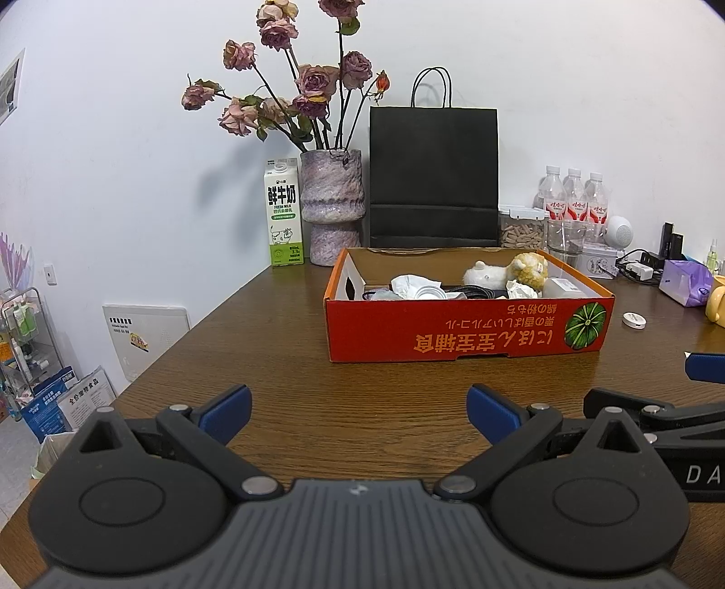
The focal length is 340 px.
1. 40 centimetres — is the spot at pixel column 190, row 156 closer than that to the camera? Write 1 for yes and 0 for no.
0
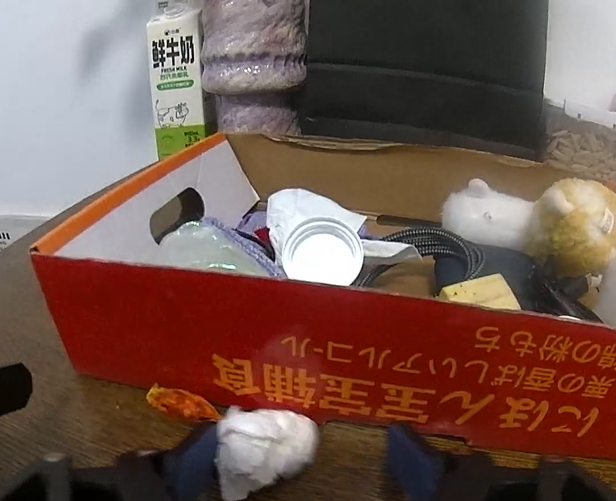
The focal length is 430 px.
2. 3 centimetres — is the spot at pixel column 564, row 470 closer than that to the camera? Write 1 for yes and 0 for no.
0
